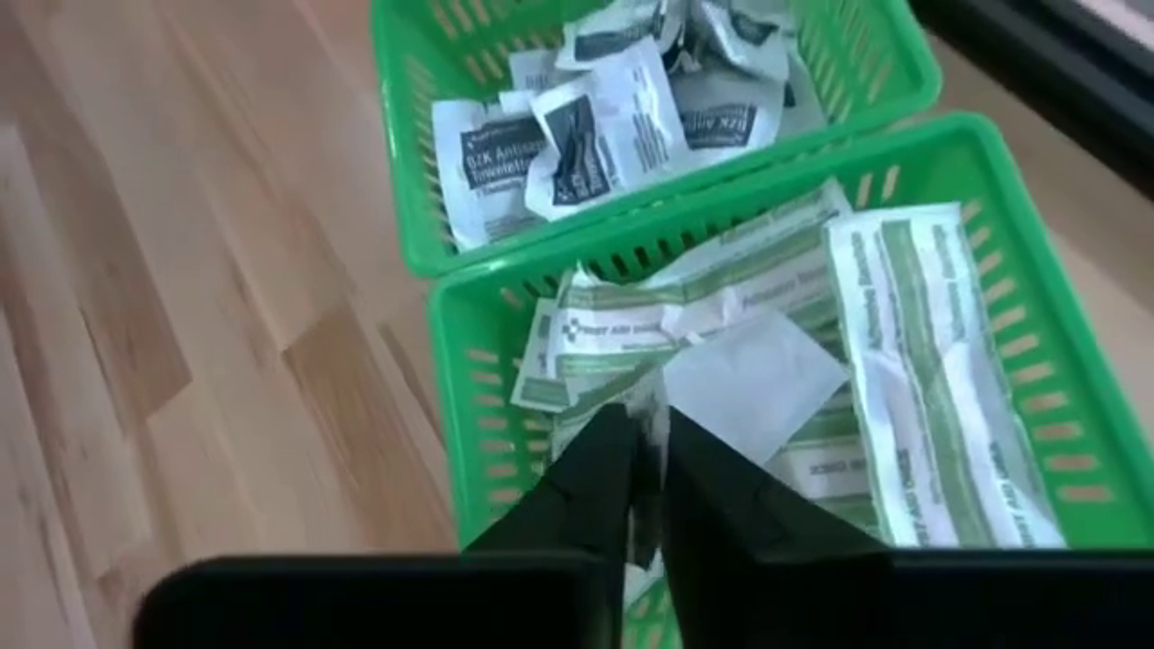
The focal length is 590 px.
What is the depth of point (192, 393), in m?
0.258
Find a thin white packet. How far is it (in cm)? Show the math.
Position in the image: (606, 114)
Opposite edges: (541, 152), (672, 101)
Apparent size = sqrt((672 - 541)^2 + (152 - 101)^2) = 141 px
True size: about 4.3 cm
Depth = focal length * true size / apparent size = 590 * 4.3 / 141 = 18.0 cm
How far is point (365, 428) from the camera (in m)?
0.230
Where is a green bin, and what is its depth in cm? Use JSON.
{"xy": [446, 42], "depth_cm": 22.0}
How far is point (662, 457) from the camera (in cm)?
8.6
